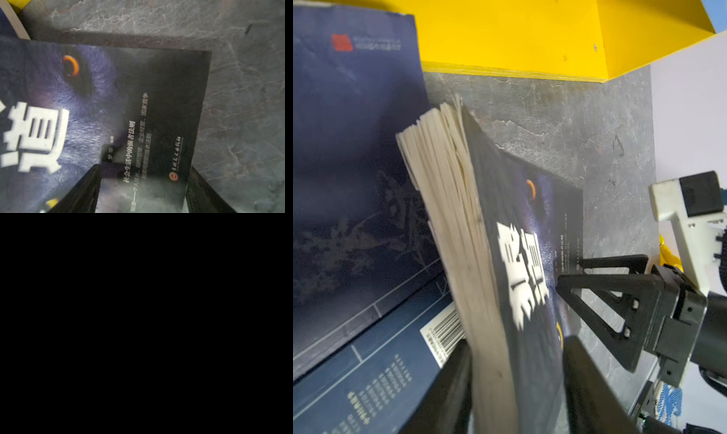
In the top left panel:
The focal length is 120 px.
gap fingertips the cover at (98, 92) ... 7 centimetres
